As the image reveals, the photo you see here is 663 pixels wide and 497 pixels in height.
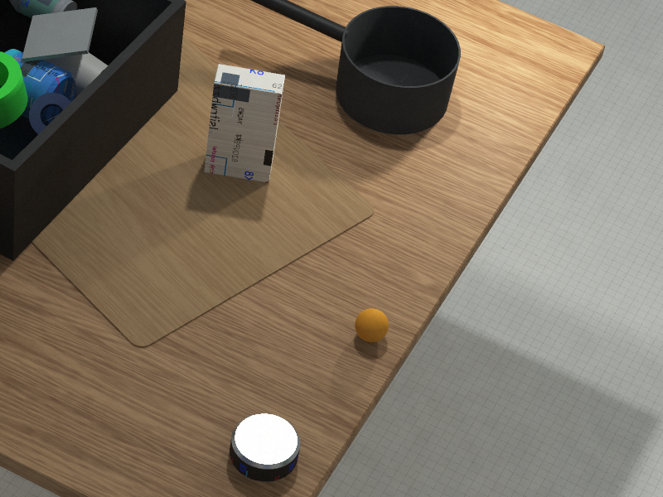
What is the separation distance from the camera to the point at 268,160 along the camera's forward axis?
9.619 ft

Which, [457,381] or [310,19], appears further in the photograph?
[457,381]

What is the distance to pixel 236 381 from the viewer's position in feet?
8.956

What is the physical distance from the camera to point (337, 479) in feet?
11.876

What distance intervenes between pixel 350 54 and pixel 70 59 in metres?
0.420

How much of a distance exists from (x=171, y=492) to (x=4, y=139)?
2.043 ft

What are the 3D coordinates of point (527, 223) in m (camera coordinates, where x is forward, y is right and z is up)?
(4.072, 0.371, 0.048)

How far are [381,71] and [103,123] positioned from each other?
0.472 metres

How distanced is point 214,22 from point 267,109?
14.02 inches

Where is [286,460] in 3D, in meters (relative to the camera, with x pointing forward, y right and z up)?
(2.614, -0.055, -0.258)

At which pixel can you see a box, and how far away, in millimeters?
[244, 123], 2885 millimeters

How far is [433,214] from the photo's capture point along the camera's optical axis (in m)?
2.968

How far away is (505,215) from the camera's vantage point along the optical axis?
407.8 centimetres

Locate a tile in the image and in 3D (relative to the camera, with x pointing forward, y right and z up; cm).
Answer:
(60, 34), at (292.6, -36.9, 29.1)

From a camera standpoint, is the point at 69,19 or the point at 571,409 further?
the point at 571,409

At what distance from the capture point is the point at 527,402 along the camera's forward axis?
3781 millimetres

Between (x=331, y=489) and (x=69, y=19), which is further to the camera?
(x=331, y=489)

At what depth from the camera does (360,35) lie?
10.215 ft

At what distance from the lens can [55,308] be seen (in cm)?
277.4
